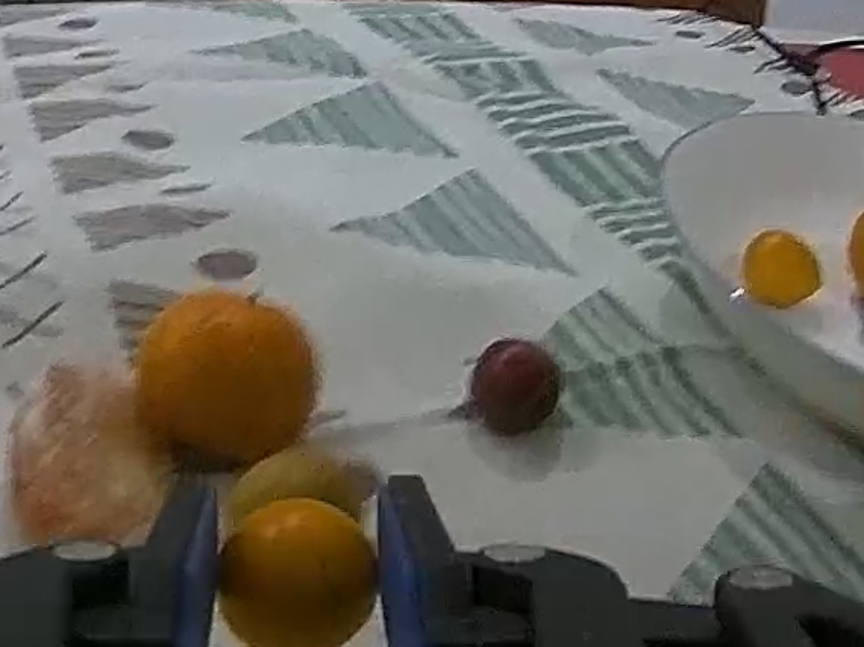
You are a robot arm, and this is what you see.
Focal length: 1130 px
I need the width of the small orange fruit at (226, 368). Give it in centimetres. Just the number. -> 4.2
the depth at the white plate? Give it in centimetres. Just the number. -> 36.6
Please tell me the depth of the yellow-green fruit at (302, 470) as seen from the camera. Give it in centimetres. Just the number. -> 22.8
